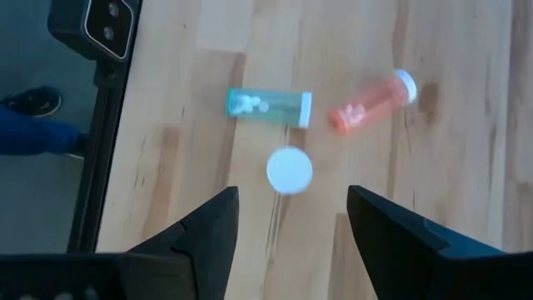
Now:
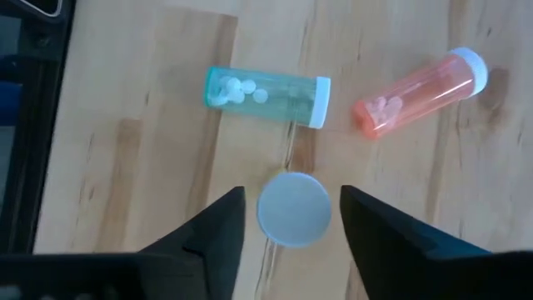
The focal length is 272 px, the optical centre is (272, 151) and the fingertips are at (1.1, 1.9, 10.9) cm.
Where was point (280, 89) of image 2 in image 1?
[277, 102]
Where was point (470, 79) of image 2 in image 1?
[406, 93]
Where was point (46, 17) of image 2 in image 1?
[117, 58]
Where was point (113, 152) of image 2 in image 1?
[159, 151]
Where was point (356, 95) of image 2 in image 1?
[331, 105]
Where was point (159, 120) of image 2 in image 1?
[192, 126]
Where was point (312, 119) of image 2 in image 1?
[300, 122]
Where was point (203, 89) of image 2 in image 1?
[225, 104]
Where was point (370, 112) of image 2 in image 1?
[341, 117]
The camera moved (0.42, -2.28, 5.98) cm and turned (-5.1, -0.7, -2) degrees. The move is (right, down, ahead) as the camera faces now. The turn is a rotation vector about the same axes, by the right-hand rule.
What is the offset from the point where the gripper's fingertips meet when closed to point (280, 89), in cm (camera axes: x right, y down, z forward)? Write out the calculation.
Same point in image 1: (277, 102)
Lens distortion: small
Without the rotation = (277, 102) rotated by (5.1, 0.7, 2) degrees = (283, 77)
Parallax in y = 77 - 89 = -12 px
Pixels from centre = 77 - 151 = -74 px
Depth = (focal length * move down - pixels from centre * move ahead) / parallax = (272 * (-2.28) - (-74) * 5.98) / (-12) = (-620.16 - (-442.52)) / (-12) = -177.64 / (-12) = 14.8 cm
Right of the camera = (x - centre x) * depth / focal length = (280 - 272) * 14.8 / 272 = 0.4 cm
Down from the camera = (y - centre y) * depth / focal length = (89 - 151) * 14.8 / 272 = -3.4 cm
Offset = (right, down, depth) - fingertips = (0.4, -3.4, 14.8) - (1.1, 1.9, 10.9) = (-0.7, -5.3, 3.9) cm
Is that point where the fingertips would close? no
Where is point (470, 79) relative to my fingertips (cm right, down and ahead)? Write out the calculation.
Same point in image 1: (406, 93)
Lens distortion: small
Without the rotation = (406, 93) rotated by (5.1, 0.7, 2) degrees = (416, 72)
Parallax in x = 416 - 470 = -54 px
Pixels from centre = 416 - 272 = 144 px
Depth = (focal length * move right - pixels from centre * move ahead) / parallax = (272 * 0.42 - 144 * 5.98) / (-54) = (114.24 - 861.12) / (-54) = -746.88 / (-54) = 13.8 cm
Right of the camera: about 10.2 cm
Down from the camera: about -3.7 cm
Offset = (right, down, depth) - fingertips = (10.2, -3.7, 13.8) - (1.1, 1.9, 10.9) = (9.1, -5.6, 2.9) cm
Is that point where the fingertips would close? no
